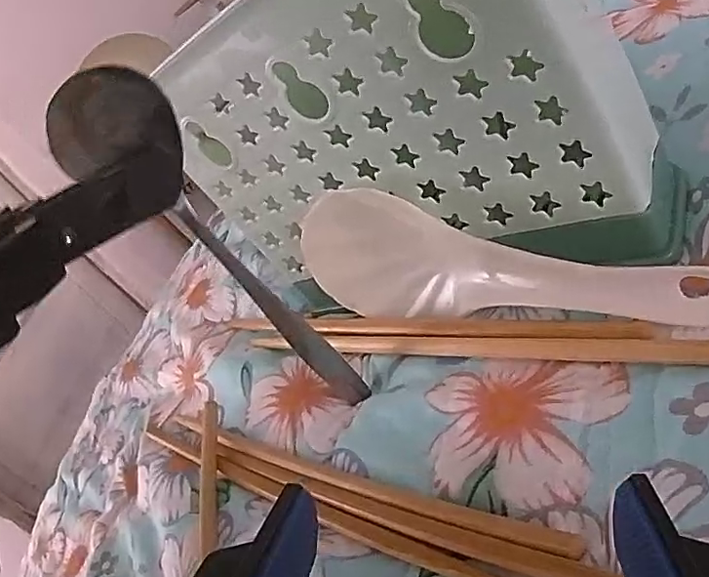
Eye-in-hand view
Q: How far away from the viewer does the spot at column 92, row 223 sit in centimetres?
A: From the lens, the spot at column 92, row 223 is about 16.1 centimetres away.
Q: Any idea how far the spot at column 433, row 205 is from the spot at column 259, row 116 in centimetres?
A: The estimated distance from the spot at column 259, row 116 to the spot at column 433, row 205 is 7.1 centimetres.
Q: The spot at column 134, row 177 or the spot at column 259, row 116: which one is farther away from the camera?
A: Comparing the spot at column 259, row 116 and the spot at column 134, row 177, the more distant object is the spot at column 259, row 116.
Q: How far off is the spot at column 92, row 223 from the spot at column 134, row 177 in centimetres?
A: Straight-line distance, the spot at column 134, row 177 to the spot at column 92, row 223: 1.9 centimetres.
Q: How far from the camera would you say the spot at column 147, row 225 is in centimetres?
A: The spot at column 147, row 225 sits 174.2 centimetres from the camera.
